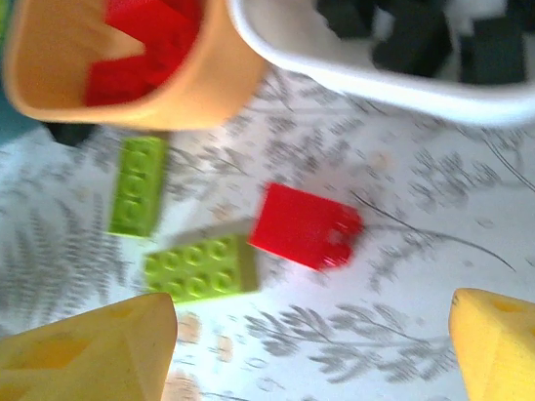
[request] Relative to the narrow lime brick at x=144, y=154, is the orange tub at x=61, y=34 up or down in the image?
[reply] up
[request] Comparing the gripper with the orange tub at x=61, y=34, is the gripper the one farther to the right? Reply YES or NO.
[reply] YES
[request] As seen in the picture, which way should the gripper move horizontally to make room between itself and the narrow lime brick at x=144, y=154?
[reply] right
